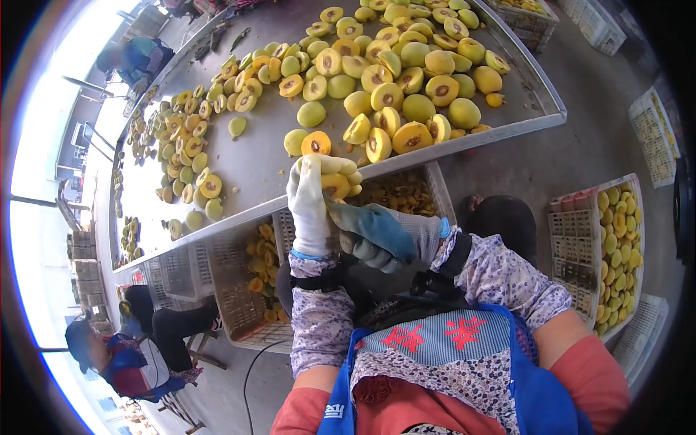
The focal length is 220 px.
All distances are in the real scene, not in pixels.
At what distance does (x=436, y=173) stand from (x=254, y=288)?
771mm

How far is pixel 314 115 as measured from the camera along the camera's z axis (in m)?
0.41

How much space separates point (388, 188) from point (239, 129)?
0.46 metres

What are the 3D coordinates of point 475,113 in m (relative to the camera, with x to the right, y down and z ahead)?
(0.215, -0.166, 0.320)

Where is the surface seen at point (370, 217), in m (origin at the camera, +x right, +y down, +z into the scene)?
(0.023, 0.010, 0.264)

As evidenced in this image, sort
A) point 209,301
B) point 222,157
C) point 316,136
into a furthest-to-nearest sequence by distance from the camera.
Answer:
point 209,301, point 222,157, point 316,136

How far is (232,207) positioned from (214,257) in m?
0.32

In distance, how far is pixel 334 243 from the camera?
0.33 meters

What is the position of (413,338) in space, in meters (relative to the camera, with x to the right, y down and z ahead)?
(0.078, 0.161, 0.237)

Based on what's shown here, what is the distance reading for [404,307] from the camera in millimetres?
349

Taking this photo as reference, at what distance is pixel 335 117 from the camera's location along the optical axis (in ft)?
1.38

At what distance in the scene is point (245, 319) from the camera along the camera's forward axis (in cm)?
73.0

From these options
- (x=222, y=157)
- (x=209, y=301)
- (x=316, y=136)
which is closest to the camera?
(x=316, y=136)

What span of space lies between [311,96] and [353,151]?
0.496 feet

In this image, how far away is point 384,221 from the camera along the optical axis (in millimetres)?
262

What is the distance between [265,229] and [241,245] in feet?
0.39

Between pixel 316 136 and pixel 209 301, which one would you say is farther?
pixel 209 301

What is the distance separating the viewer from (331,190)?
30.6cm

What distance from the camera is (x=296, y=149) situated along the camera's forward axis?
0.42 metres

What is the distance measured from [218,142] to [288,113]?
0.23 m

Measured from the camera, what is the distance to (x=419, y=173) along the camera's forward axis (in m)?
0.68

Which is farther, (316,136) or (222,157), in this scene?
(222,157)
